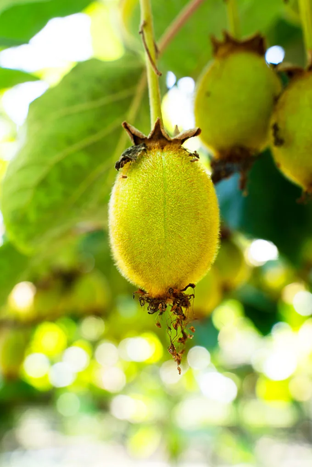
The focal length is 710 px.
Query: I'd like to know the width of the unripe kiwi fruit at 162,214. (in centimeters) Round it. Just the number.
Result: 3
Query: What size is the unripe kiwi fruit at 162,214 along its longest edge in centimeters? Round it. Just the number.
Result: 5
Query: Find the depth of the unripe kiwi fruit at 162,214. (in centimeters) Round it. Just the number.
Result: 22
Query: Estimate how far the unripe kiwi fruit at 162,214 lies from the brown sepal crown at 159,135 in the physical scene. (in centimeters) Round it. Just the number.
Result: 3
